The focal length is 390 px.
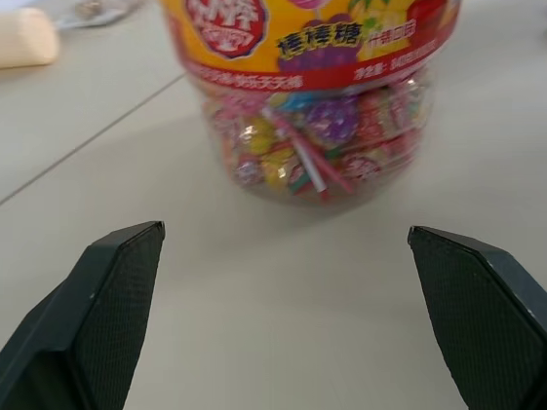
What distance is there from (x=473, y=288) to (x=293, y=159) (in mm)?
118

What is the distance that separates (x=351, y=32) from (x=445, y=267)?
0.086 metres

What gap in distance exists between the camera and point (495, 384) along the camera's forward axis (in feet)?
0.221

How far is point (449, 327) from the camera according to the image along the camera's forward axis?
82mm

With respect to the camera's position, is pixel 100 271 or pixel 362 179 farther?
pixel 362 179

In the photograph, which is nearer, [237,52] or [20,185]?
[237,52]

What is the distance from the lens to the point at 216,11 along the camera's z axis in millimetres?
132

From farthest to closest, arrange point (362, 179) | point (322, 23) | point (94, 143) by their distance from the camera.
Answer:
point (94, 143)
point (362, 179)
point (322, 23)

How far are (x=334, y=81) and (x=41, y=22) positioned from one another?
0.347m

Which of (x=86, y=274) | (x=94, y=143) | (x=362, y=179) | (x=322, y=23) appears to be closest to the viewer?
(x=86, y=274)

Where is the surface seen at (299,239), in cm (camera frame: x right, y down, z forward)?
(1.2, 1.6, 18.4)

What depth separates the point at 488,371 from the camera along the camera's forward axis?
6.9 centimetres

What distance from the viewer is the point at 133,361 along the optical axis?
0.077 meters

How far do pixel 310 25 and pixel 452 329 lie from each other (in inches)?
3.98

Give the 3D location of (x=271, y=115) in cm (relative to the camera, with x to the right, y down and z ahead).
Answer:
(-0.1, -3.9, 16.8)

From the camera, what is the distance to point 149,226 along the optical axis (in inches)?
3.65

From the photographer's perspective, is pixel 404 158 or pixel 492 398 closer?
pixel 492 398

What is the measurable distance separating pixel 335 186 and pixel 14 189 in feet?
0.677

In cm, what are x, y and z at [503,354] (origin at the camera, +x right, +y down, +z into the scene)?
(3.9, 2.5, 6.5)

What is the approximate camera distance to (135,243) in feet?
0.260

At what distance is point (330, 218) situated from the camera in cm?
19.0

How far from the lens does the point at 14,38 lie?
13.65 inches

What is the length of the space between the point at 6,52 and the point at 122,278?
0.398m
